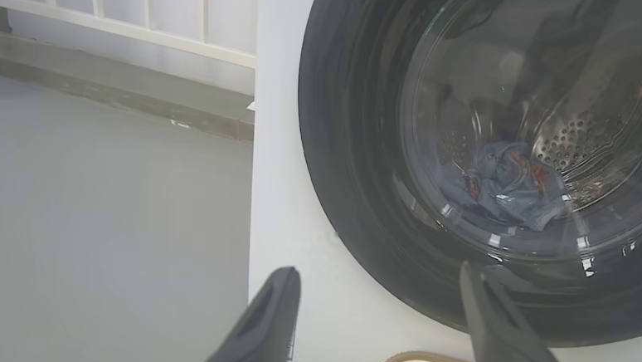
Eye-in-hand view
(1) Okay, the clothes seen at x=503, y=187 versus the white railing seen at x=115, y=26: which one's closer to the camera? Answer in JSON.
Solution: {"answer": "clothes"}
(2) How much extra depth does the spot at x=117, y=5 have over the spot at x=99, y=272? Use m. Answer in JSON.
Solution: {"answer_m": 0.67}
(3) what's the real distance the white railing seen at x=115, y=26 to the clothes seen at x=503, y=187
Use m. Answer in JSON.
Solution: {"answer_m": 1.44}
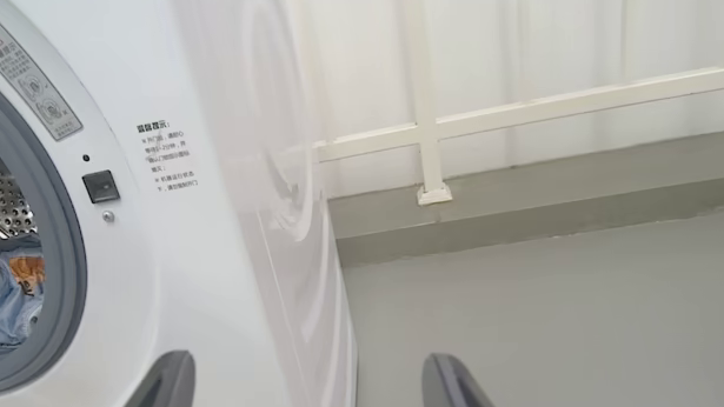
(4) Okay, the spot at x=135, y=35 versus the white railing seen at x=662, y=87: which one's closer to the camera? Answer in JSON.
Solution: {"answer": "spot at x=135, y=35"}
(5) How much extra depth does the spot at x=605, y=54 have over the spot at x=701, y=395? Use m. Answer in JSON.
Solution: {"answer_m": 0.57}
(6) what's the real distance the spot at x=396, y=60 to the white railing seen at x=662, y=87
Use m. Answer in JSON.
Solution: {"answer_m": 0.55}
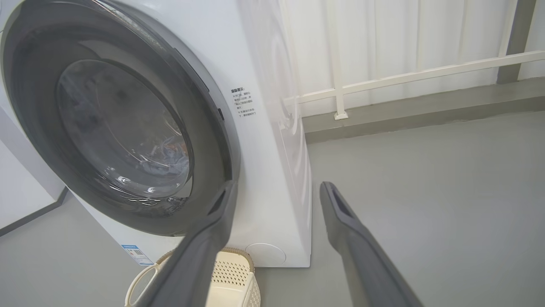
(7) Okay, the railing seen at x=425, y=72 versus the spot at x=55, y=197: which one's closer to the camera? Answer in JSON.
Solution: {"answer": "railing seen at x=425, y=72"}
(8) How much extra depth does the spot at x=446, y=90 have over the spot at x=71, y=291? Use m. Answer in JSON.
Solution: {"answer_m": 0.44}
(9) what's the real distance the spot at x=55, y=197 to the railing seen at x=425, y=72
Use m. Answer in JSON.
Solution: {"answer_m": 2.57}
